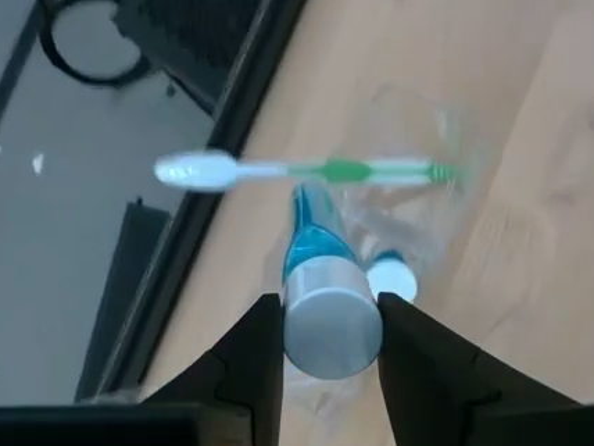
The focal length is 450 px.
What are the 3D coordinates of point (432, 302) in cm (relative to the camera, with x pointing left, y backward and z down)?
(-8.0, -26.9, 4.7)

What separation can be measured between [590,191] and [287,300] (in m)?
0.24

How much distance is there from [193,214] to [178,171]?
0.13 metres

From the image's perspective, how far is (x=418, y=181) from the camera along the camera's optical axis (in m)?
0.28

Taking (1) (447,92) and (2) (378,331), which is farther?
(1) (447,92)

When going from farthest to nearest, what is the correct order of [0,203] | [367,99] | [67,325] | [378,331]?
[0,203] → [67,325] → [367,99] → [378,331]

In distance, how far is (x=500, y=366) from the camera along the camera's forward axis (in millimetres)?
69

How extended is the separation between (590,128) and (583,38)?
56 mm

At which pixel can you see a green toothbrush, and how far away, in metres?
(301,172), 0.190 metres

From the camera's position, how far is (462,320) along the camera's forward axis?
10.41 inches

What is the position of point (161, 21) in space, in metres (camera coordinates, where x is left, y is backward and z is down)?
(0.194, -0.639, -0.288)

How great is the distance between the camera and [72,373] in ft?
3.83

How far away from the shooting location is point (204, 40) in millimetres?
622

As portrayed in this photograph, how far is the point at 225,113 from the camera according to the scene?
288 mm

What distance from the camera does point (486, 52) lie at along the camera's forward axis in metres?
0.28

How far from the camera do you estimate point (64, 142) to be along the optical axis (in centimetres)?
126.6

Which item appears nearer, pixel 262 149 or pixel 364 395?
pixel 364 395

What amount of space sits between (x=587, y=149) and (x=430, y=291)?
0.401 feet

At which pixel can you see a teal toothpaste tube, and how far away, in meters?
(315, 270), 0.102 meters
